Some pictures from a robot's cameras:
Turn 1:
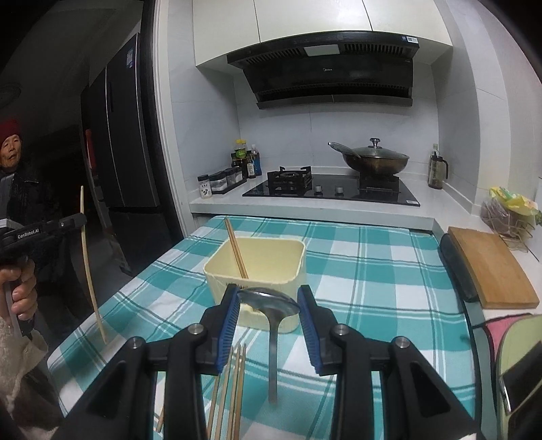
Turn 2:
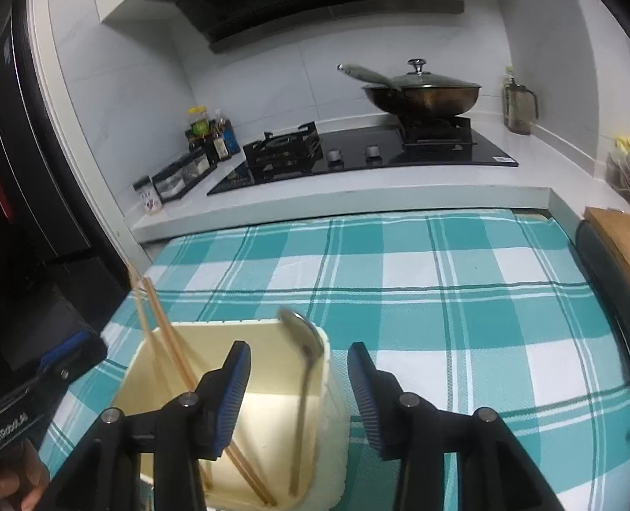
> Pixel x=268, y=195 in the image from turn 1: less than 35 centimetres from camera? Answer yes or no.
No
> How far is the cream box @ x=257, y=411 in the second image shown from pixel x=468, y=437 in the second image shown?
23 centimetres
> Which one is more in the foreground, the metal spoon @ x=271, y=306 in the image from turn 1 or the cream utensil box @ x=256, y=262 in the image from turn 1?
The metal spoon
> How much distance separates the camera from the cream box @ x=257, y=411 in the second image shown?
24 centimetres
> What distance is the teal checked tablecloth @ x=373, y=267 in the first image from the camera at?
46 centimetres
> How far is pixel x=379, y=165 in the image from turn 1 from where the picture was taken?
70 centimetres
